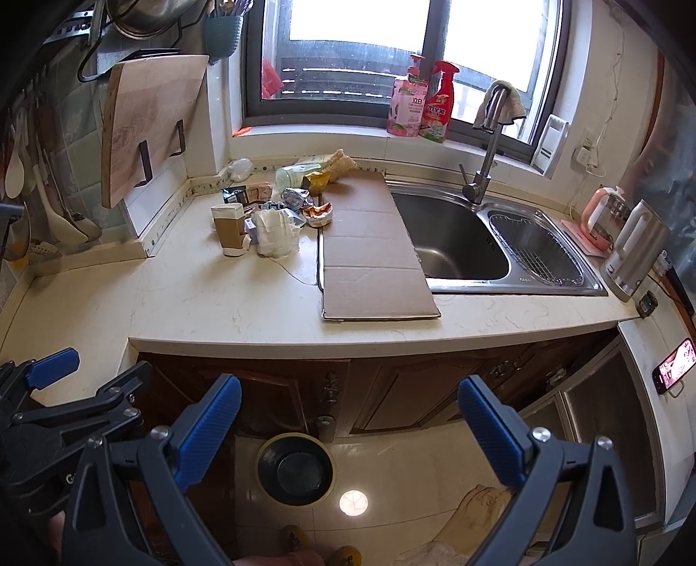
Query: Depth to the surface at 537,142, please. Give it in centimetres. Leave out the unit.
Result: 71.5
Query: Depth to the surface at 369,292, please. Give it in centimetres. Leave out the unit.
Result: 38.7
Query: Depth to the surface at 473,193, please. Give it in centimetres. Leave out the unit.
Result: 62.4
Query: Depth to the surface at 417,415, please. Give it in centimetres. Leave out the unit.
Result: 73.9
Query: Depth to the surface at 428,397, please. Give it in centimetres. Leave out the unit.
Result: 60.4
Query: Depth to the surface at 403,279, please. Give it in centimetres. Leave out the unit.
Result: 41.2
